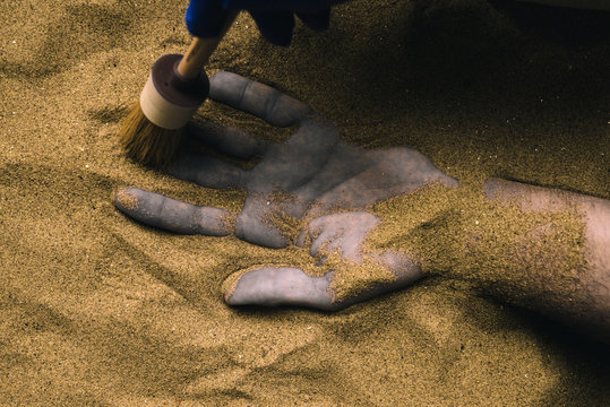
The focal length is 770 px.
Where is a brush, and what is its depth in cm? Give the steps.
Position in the image: (169, 103)
Edge pixels: (135, 159), (234, 13)
Span in pixels = sqrt((234 - 135)^2 + (159 - 13)^2) = 176 px
Physical span: about 8.8 cm
Distance from the camera = focal length * physical span / span in pixels = 770 * 8.8 / 176 = 38.5 cm
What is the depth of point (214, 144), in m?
0.411
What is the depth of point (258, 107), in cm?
40.9
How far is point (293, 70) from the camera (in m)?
0.413
